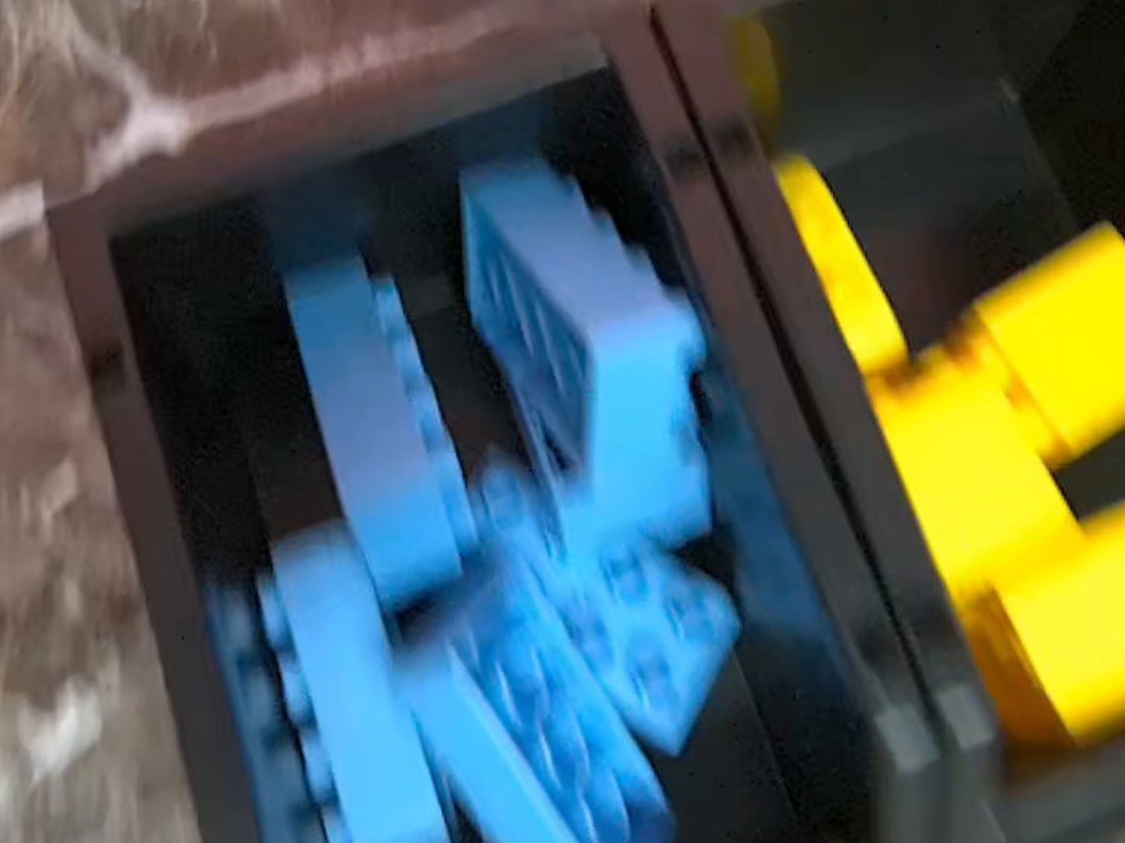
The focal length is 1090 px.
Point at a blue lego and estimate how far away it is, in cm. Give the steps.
Pixel: (390, 453)
Edges: (324, 446), (438, 406)
Apparent size = √((438 − 324)² + (446 − 406)²) = 121 px
Real size ≈ 2.5 cm
Distance = focal length × real size / apparent size = 1090 × 2.5 / 121 = 22.5 cm
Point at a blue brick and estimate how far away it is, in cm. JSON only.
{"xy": [316, 600], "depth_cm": 23.0}
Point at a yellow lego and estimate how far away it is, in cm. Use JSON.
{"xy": [1090, 345], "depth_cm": 24.1}
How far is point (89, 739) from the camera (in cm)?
26.0
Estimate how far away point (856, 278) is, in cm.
25.4
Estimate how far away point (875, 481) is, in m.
0.190
